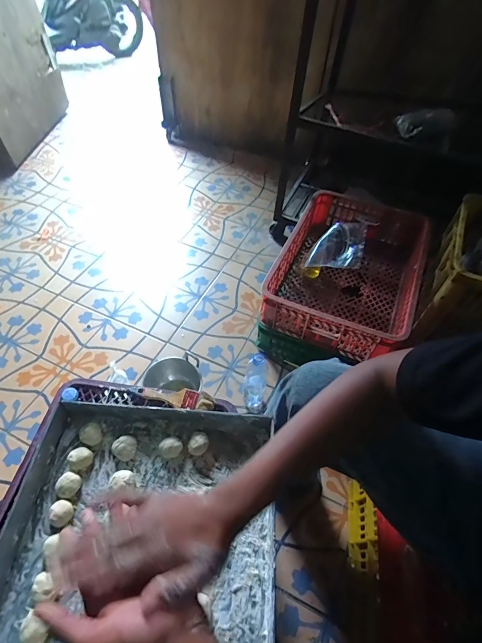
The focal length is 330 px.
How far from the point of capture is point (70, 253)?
4.789ft

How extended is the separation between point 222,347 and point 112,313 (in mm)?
453

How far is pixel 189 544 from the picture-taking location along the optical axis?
0.928 ft

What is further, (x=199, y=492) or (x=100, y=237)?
(x=100, y=237)

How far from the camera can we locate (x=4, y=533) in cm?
51.3

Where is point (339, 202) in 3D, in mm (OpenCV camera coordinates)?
(372, -437, 1307)

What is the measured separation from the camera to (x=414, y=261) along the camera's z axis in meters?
1.11

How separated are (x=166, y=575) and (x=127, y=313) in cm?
109.1

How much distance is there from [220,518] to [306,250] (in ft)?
3.69

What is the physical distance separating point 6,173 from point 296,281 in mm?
1817

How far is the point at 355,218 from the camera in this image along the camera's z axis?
1344 mm

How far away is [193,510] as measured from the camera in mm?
318

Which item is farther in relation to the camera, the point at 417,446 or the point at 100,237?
the point at 100,237

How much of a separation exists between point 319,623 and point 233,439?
18.84 inches

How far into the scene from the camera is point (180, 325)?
121.7 cm

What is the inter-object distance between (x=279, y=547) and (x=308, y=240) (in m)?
1.04

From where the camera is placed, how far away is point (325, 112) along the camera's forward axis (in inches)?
54.10

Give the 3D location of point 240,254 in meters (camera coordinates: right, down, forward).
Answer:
(-0.005, -0.282, 1.479)

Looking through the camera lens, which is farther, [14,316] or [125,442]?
[14,316]

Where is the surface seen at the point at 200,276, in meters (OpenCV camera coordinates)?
(-0.172, -0.176, 1.388)

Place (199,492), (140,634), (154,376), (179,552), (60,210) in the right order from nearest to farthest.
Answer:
(140,634), (179,552), (199,492), (154,376), (60,210)

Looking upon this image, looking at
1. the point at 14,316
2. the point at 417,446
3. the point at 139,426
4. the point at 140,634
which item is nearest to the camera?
the point at 140,634

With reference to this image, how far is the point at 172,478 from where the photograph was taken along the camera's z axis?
1.978 ft
